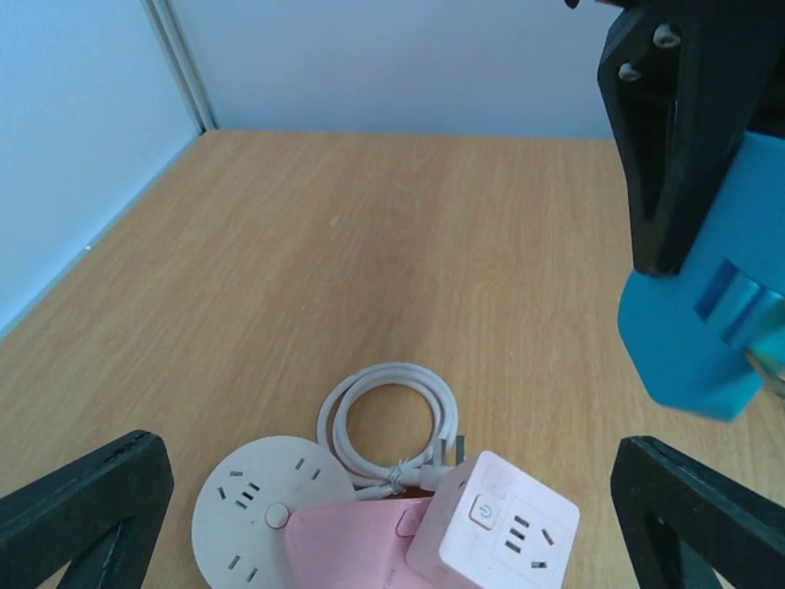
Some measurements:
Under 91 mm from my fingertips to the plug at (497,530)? Nope.
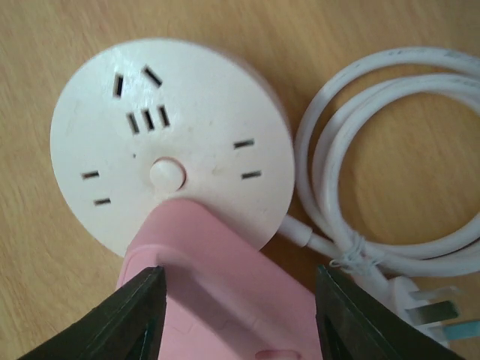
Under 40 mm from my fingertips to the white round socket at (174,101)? Nope.
